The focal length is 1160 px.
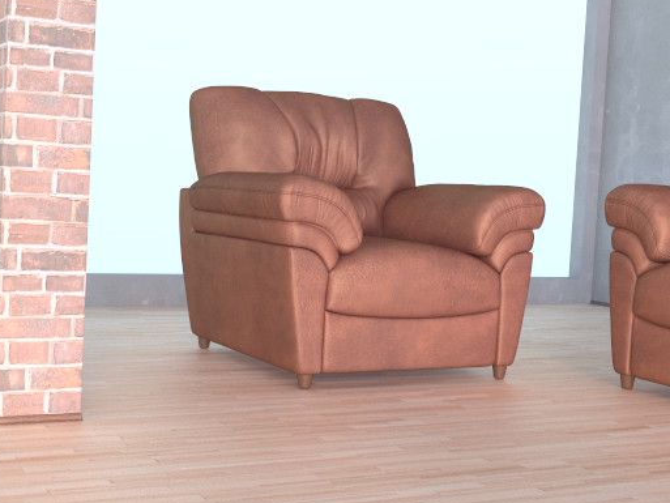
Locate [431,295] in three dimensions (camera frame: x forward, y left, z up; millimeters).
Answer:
(3506, -294, -135)

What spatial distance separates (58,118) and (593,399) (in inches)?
69.1

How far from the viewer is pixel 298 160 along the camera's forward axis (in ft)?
13.1

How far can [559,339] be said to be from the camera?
4801 mm

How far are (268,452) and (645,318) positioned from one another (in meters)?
1.46

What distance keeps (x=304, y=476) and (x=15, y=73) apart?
3.74 feet

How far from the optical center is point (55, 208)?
2.77m

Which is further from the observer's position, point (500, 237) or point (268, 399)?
point (500, 237)

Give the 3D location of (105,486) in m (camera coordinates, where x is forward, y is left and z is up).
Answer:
(2.27, 0.44, -0.46)

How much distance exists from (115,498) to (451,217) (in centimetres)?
183

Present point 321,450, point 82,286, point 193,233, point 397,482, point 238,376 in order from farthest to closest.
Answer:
point 193,233 > point 238,376 > point 82,286 > point 321,450 > point 397,482

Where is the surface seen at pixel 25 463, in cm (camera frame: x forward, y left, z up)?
(242, 64, -44)

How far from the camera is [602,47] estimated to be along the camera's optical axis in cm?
630

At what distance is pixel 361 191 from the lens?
13.4 ft

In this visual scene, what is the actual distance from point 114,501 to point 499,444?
3.31 ft

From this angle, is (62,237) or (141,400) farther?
(141,400)

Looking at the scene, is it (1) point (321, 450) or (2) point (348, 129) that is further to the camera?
(2) point (348, 129)

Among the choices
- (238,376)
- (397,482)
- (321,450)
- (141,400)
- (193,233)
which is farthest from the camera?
(193,233)

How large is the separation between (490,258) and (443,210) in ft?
0.83

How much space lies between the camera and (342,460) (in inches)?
101

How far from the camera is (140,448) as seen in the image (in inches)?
102

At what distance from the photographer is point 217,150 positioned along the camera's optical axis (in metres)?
3.91

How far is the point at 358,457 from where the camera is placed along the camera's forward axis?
2.58 meters
